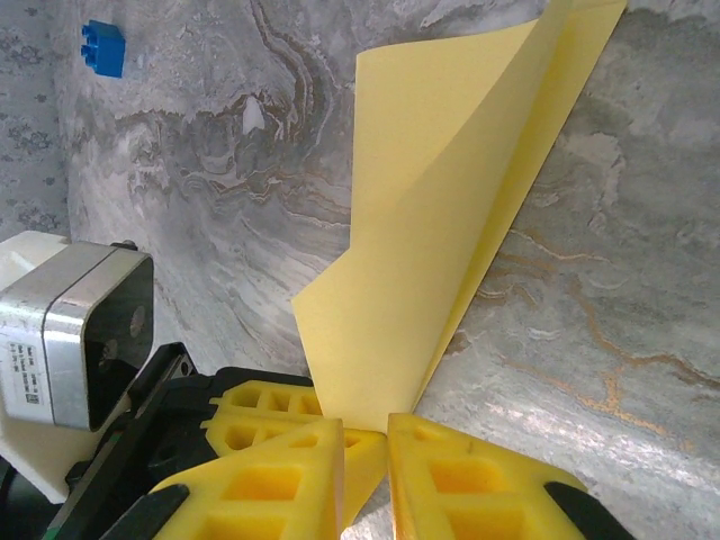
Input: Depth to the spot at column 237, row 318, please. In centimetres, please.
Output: 25.2 cm.
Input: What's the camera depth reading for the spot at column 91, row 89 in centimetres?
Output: 45.0 cm.
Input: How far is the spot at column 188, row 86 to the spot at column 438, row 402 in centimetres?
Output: 24.1 cm.
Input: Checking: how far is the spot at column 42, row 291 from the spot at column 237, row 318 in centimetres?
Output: 14.6 cm.
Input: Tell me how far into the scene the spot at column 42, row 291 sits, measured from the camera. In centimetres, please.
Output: 10.9 cm.
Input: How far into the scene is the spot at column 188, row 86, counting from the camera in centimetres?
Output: 27.1 cm.
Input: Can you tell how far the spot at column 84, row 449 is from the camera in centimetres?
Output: 14.6 cm.
